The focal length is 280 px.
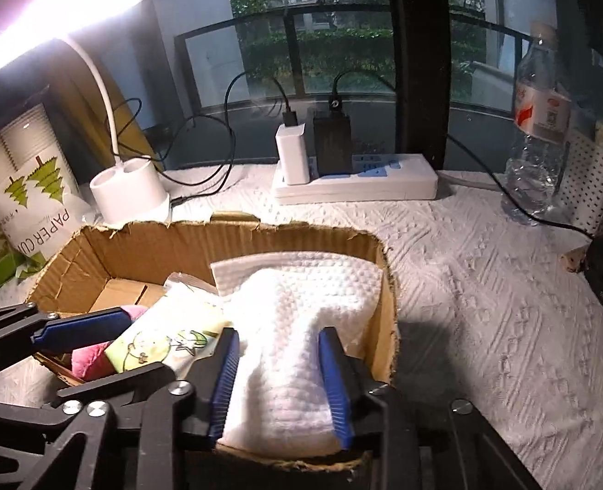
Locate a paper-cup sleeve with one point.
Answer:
(30,190)

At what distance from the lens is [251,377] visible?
0.11 meters

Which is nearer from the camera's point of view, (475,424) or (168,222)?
(475,424)

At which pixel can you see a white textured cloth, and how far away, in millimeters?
(296, 328), 126 millimeters

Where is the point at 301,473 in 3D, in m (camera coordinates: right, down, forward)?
(0.003, 0.125, 0.119)

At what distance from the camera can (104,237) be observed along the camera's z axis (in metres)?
0.21

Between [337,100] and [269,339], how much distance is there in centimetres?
25.4

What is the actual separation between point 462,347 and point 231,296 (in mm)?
160

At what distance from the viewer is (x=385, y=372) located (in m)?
0.10

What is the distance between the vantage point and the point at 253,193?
346mm

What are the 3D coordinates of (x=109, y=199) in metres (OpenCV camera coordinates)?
(-0.236, -0.060, 0.290)

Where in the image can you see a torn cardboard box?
[172,245]

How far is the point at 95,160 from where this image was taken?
39.8 centimetres

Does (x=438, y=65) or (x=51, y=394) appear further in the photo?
(x=438, y=65)

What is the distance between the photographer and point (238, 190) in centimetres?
35.5

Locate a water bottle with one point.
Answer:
[536, 135]

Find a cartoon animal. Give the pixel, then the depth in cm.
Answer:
[158,344], 12.4 cm

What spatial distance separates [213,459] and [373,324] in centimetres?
12.3

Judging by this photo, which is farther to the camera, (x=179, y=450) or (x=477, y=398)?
(x=477, y=398)

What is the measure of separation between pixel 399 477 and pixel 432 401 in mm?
121

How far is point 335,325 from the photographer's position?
0.438 ft

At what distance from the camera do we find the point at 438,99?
1.078 feet
